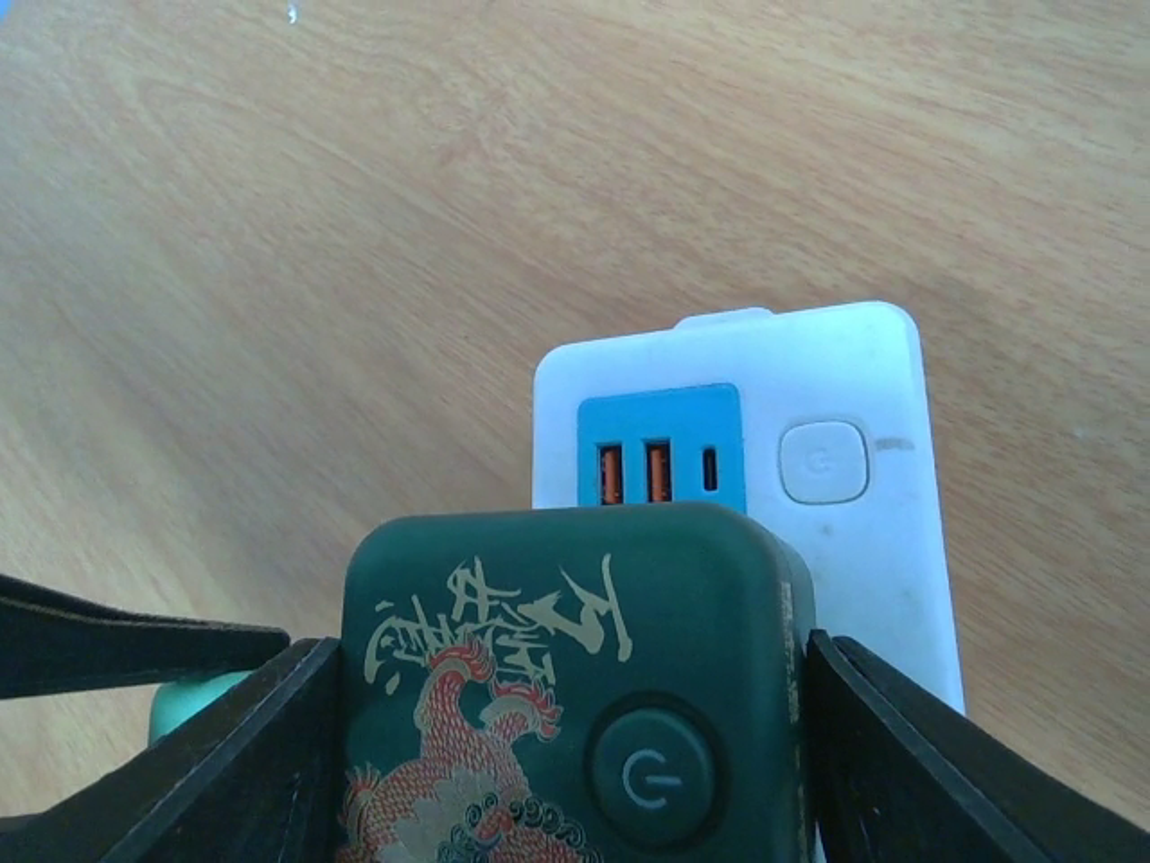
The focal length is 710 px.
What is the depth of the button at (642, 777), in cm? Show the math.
Physical span: about 1.3 cm
Edge pixels: (592, 777), (714, 777)
Span in the image = 714 - 592 = 122 px
Depth = focal length * physical span / span in the image = 710 * 1.3 / 122 = 7.6 cm
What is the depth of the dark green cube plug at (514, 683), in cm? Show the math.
Physical span: about 5.4 cm
Edge pixels: (342, 683), (798, 683)
Span in the image = 798 - 342 = 456 px
Depth = focal length * physical span / span in the image = 710 * 5.4 / 456 = 8.4 cm
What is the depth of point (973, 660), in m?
0.138
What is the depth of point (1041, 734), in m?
0.131
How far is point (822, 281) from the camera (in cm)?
16.7
